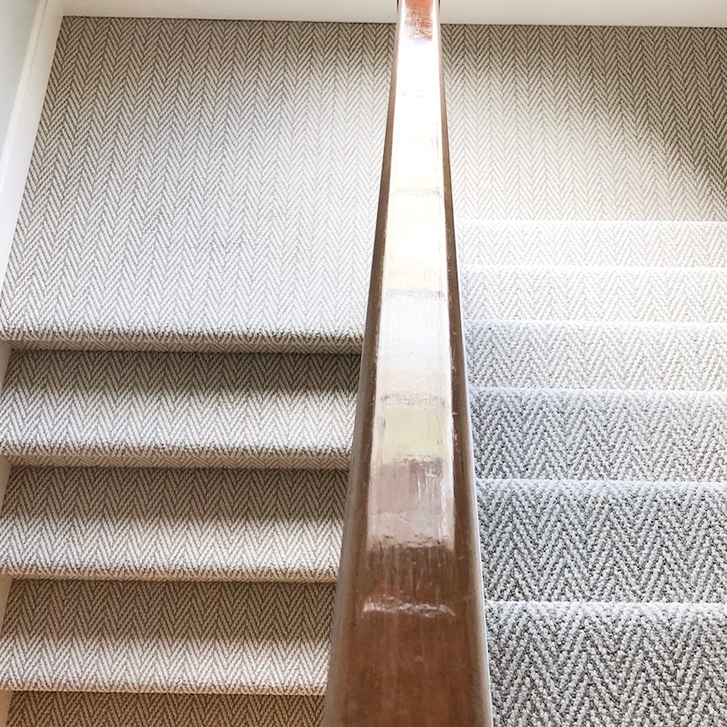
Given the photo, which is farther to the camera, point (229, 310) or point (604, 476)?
point (229, 310)

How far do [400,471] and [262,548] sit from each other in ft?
5.70

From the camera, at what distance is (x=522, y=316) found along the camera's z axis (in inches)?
82.4

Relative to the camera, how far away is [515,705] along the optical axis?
108cm

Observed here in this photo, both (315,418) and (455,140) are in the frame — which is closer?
(315,418)

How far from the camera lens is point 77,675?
7.67ft

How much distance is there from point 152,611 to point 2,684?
379mm

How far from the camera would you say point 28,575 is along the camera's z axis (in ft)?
7.68

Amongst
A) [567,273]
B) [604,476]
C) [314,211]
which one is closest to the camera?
[604,476]

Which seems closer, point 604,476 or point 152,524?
point 604,476

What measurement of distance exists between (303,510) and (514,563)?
3.57ft

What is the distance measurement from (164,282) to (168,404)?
12.6 inches

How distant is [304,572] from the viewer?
2.26 m

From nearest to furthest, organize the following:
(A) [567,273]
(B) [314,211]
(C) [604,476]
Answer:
(C) [604,476], (A) [567,273], (B) [314,211]

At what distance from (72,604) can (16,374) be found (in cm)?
59

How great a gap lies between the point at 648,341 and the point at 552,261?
23.2 inches

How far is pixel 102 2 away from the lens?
2903 mm

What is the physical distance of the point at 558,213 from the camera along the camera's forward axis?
8.63 ft

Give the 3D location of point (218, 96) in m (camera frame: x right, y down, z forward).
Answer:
(-0.44, -0.80, 2.78)

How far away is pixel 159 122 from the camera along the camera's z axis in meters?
2.72

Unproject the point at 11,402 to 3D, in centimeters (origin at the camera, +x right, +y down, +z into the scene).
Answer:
(-86, 9, 237)

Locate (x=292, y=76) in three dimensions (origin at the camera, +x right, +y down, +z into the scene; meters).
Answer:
(-0.22, -0.89, 2.84)

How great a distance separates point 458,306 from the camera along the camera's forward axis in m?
0.82
